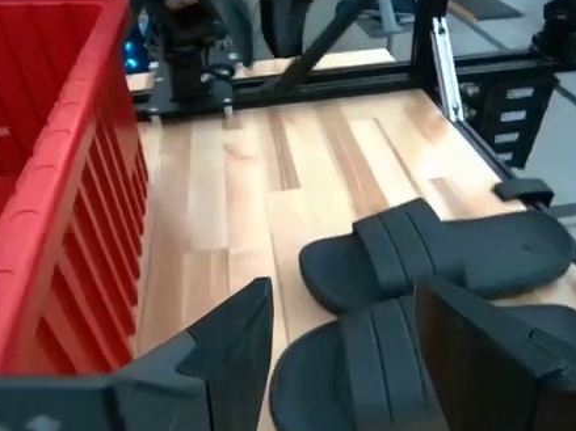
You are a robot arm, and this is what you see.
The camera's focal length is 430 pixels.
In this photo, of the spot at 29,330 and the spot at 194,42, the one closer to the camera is the spot at 29,330.
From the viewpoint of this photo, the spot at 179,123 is 651 mm away.
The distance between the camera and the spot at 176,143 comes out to 608 mm.
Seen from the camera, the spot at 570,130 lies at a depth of 2213 mm.
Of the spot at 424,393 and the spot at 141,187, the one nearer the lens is the spot at 424,393.
